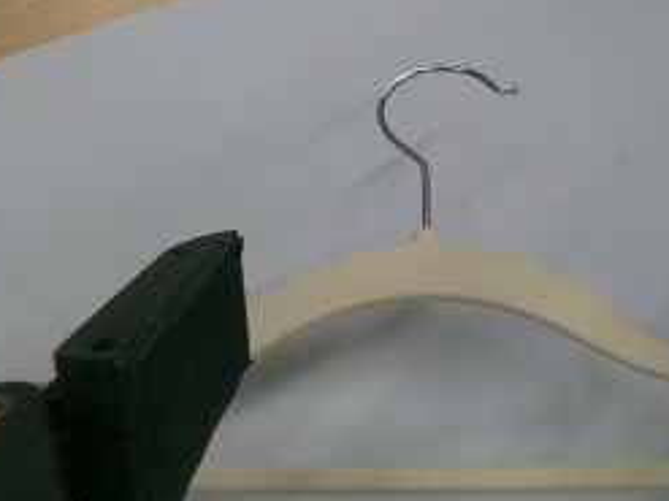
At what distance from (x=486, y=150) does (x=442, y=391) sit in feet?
0.38

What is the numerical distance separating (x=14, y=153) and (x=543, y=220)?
0.21 m

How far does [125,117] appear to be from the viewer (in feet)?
0.84

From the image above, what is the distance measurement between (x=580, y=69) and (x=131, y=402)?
0.30 meters

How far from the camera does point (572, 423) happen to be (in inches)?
7.20

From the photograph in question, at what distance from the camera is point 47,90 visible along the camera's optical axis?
0.865ft

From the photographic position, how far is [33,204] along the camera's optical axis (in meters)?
0.23

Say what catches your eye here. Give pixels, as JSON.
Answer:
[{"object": "hanger", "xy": [469, 277]}]

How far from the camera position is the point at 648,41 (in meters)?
0.31

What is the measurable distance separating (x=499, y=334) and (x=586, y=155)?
108mm

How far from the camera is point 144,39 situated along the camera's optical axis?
0.944 feet

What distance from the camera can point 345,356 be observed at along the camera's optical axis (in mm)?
195

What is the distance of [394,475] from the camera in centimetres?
17.0

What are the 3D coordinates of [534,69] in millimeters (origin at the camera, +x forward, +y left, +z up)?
(292, -104, 94)

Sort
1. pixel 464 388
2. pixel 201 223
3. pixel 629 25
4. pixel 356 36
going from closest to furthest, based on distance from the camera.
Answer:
pixel 464 388
pixel 201 223
pixel 356 36
pixel 629 25

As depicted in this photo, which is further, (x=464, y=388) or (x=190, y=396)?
(x=464, y=388)

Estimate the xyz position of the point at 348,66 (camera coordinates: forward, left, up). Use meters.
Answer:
(0.284, -0.007, 0.090)

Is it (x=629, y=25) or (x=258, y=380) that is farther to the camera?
(x=629, y=25)
